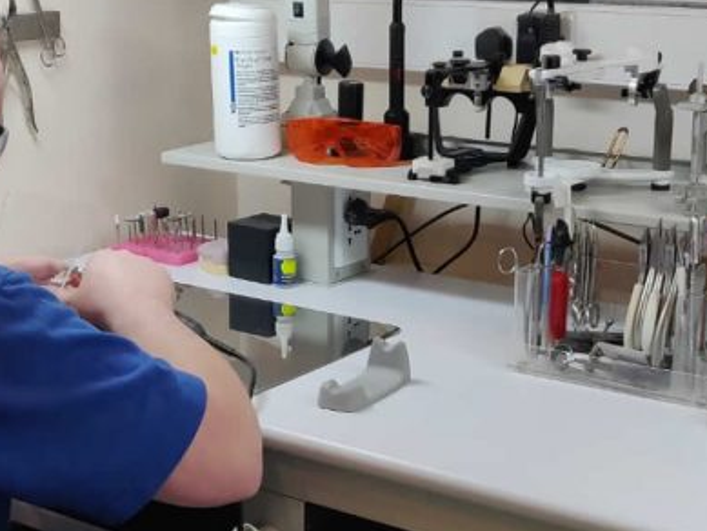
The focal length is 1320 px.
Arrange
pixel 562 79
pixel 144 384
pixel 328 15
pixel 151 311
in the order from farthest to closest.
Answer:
pixel 328 15 → pixel 562 79 → pixel 151 311 → pixel 144 384

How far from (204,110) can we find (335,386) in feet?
3.34

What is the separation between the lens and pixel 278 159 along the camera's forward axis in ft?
6.58

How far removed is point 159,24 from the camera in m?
2.27

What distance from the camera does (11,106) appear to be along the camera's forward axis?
2.03 meters

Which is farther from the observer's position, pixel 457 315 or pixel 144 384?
pixel 457 315

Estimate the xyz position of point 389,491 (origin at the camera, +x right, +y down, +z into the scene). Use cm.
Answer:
(4, 24, 139)

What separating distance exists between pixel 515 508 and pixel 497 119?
0.93 m

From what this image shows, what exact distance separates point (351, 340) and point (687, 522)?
666mm

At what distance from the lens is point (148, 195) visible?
232 centimetres

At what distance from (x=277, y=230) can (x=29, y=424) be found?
0.98 metres

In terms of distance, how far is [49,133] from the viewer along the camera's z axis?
6.92ft

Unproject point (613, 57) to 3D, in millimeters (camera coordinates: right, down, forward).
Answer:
(353, -282, 1790)

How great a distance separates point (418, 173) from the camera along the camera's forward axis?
1834 millimetres

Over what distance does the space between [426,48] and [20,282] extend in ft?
3.78

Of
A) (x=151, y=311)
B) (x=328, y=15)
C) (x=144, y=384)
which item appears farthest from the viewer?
(x=328, y=15)

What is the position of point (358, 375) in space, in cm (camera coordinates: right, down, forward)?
(1, 13, 156)

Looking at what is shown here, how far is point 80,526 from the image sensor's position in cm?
161

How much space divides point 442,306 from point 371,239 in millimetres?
328

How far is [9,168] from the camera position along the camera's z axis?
206 cm

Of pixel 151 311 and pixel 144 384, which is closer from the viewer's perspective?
pixel 144 384

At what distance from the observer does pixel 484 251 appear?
2185 millimetres

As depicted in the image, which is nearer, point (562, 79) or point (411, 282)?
point (562, 79)
